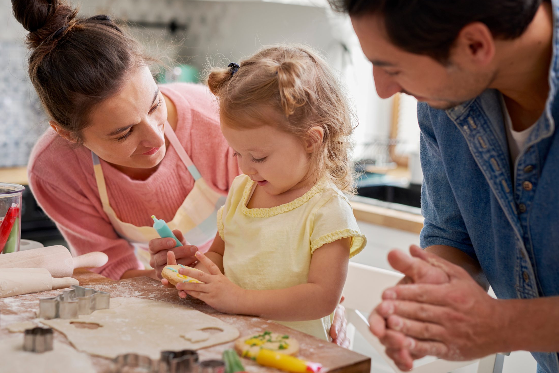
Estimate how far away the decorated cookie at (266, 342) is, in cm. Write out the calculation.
Edge pixels: (235, 349), (297, 341)
Real size across the line of sight ~ 8.5 cm
Size in pixels = sqrt((297 - 235)**2 + (349 - 341)**2) = 63 px
Focal length ~ 590 px
Depth = focal length * real size / size in pixels = 590 * 8.5 / 63 = 79.6 cm
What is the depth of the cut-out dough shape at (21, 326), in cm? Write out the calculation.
Edge pixels: (7, 329), (36, 324)
Real size across the line of sight ~ 4.3 cm
Size in pixels = sqrt((36 - 7)**2 + (329 - 324)**2) = 29 px
Depth = focal length * real size / size in pixels = 590 * 4.3 / 29 = 87.5 cm
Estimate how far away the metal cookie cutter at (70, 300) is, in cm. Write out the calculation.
Edge pixels: (39, 302), (109, 301)
Real size across the line of sight ~ 10.9 cm
Size in pixels = sqrt((109 - 39)**2 + (302 - 301)**2) = 70 px
Depth = focal length * real size / size in pixels = 590 * 10.9 / 70 = 91.9 cm
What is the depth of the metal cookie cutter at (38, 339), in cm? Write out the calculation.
Edge pixels: (23, 339), (53, 339)
Real size across the line of sight ~ 3.8 cm
Size in pixels = 53 - 23 = 30 px
Depth = focal length * real size / size in pixels = 590 * 3.8 / 30 = 74.7 cm
